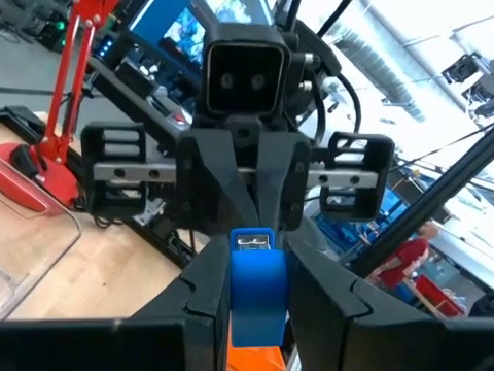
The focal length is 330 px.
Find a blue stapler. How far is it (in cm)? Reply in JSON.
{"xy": [256, 283], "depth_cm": 9.5}
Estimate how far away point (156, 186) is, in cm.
20.5
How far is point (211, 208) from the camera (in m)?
0.177
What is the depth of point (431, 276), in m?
4.133
